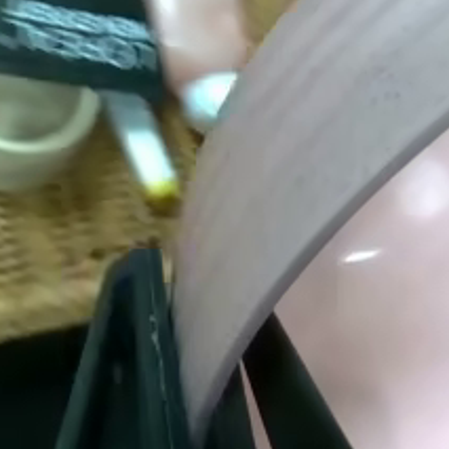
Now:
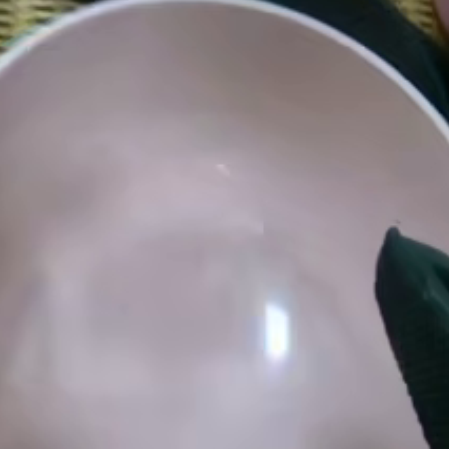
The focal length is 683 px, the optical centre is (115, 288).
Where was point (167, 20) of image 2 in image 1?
out of view
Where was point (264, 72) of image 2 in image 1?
out of view
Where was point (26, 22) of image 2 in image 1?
out of view
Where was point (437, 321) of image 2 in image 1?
on the gripper
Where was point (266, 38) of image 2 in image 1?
out of view
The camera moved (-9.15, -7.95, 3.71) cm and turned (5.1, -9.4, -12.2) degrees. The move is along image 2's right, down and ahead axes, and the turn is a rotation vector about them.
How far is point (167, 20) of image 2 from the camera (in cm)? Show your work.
Match in image 1: out of view, so can't triangulate
Estimated depth ≈ 18.3 cm
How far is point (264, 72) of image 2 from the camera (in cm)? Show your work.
Match in image 1: out of view, so can't triangulate
Estimated depth ≈ 19.4 cm
